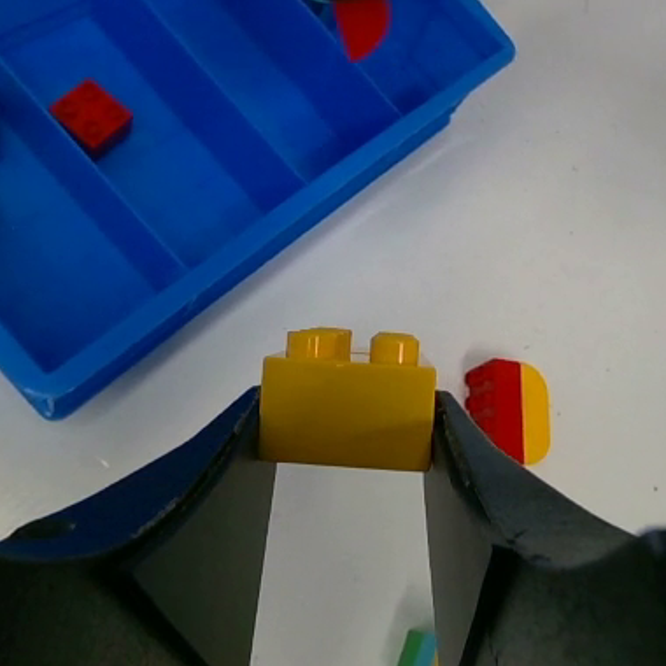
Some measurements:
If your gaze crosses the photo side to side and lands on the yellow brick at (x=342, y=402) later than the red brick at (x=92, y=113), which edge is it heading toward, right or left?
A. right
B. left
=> A
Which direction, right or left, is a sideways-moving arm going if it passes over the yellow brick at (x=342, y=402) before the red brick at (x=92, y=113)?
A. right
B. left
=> B
